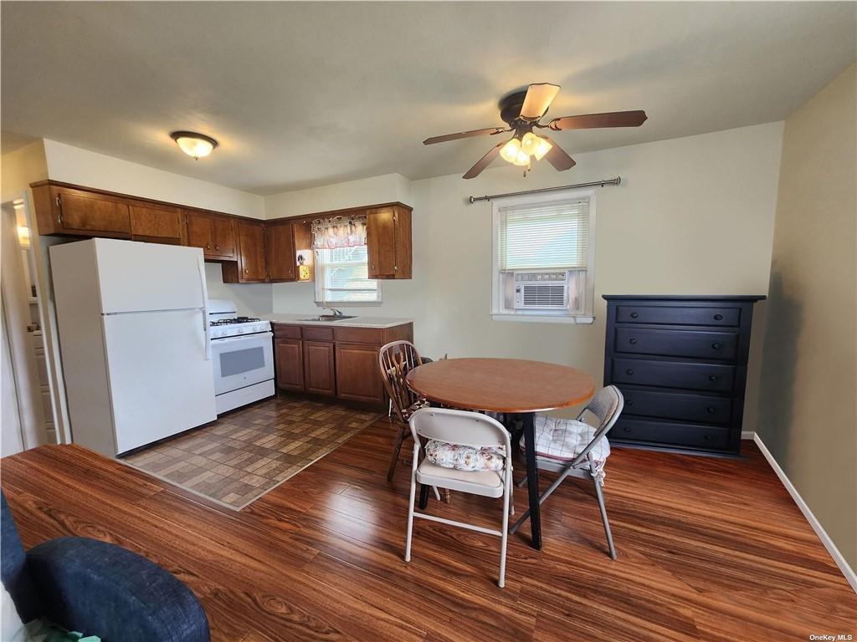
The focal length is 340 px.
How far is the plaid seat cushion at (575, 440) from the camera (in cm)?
175.9
